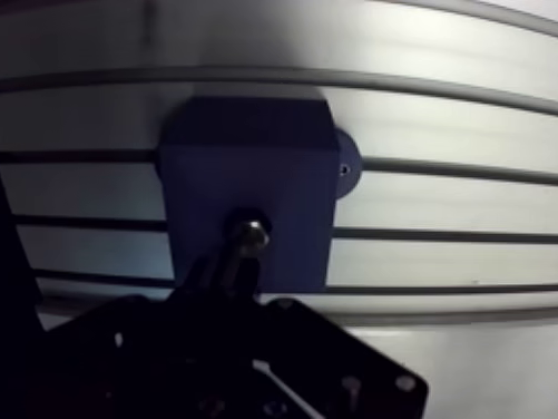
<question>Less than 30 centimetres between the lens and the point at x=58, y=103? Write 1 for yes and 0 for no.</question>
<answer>1</answer>
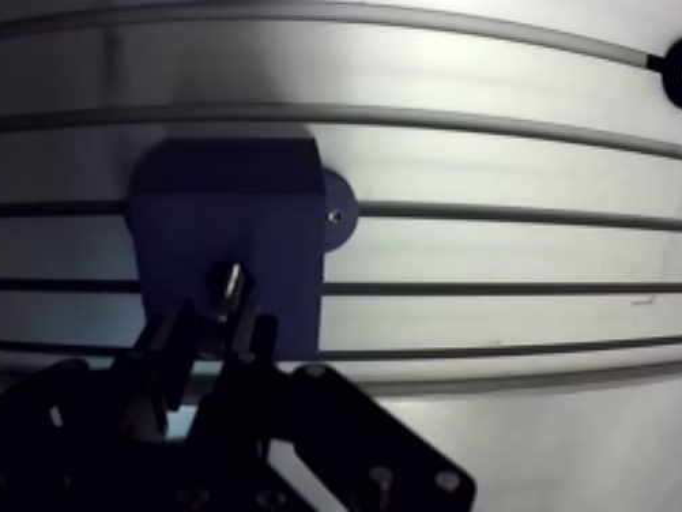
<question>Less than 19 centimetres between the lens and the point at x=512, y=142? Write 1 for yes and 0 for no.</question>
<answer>0</answer>
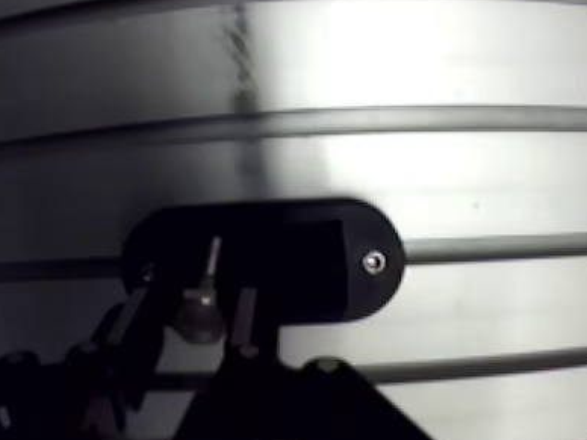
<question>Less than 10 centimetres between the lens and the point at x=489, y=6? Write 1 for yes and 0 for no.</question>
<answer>0</answer>
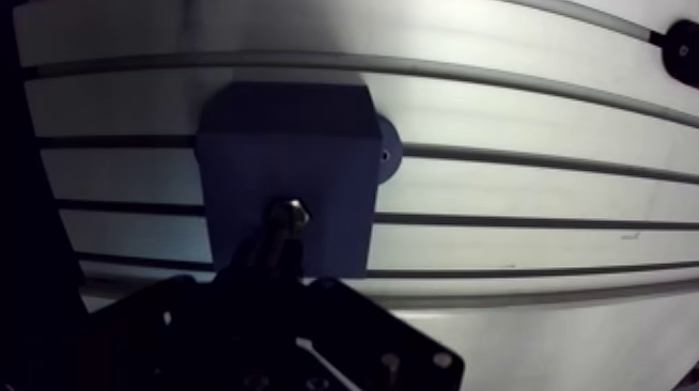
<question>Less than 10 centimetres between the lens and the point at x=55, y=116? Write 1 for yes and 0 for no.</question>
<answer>0</answer>
